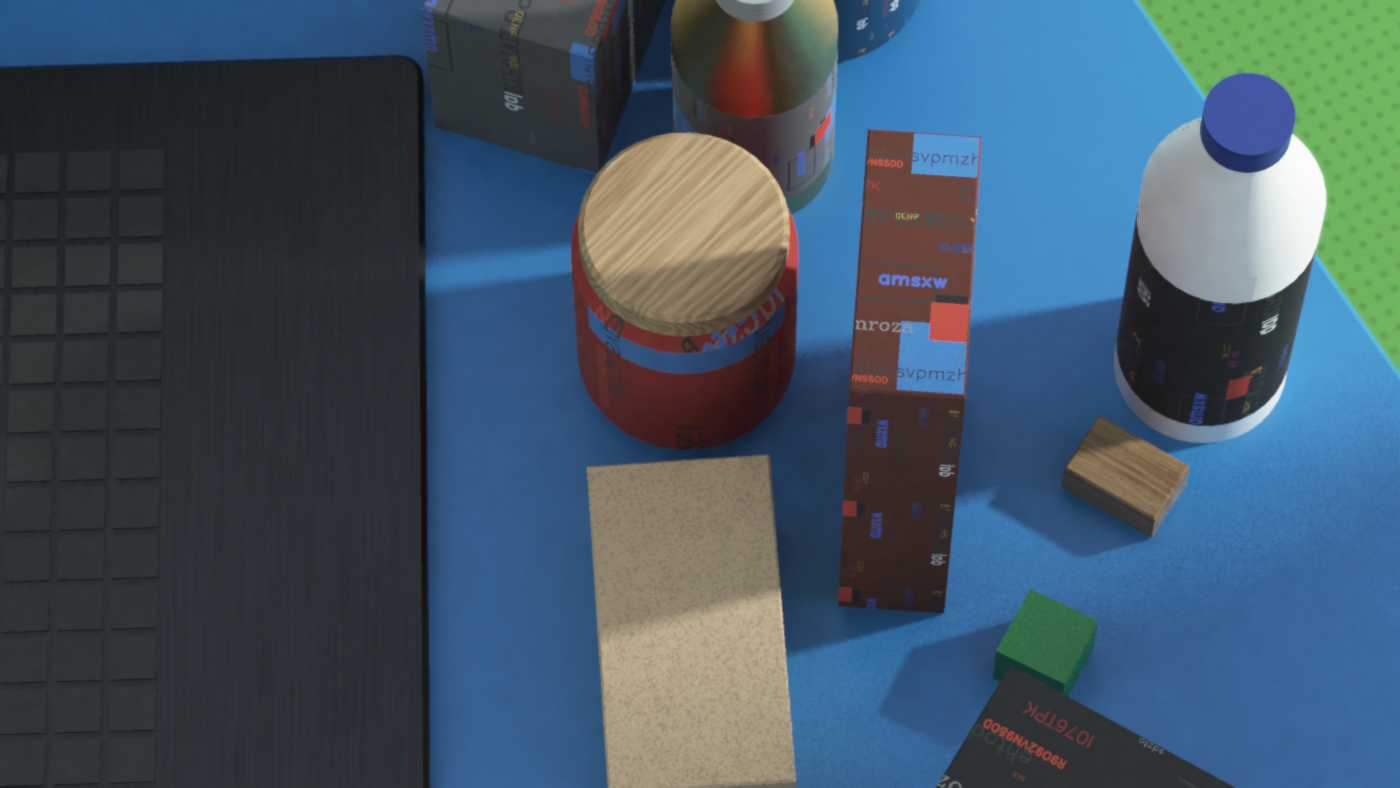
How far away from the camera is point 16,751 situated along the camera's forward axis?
1.78m

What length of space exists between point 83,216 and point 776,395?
0.855 ft

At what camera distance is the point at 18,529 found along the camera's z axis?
1.82 metres

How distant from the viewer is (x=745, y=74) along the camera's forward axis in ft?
5.85

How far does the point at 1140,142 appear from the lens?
6.202 feet

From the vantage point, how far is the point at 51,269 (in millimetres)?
1858

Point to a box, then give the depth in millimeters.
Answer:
[908,368], 1649 millimeters

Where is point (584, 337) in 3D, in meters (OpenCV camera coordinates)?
(-0.040, -0.020, 1.800)

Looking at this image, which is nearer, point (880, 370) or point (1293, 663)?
point (880, 370)

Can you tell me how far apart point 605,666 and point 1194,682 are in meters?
0.21

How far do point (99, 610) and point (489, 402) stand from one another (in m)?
0.16

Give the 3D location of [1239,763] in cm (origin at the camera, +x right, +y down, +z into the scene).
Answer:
(18.7, 12.8, 179.2)

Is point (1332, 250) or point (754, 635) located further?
point (1332, 250)

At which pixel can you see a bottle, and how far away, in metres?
[1219, 265], 1.713 metres

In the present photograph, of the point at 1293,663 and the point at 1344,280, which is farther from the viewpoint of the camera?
the point at 1344,280

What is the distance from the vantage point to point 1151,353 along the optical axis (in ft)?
5.88

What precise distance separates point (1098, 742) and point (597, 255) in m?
0.26

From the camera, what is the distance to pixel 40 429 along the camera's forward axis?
1832mm

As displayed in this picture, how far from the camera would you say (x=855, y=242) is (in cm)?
187.5
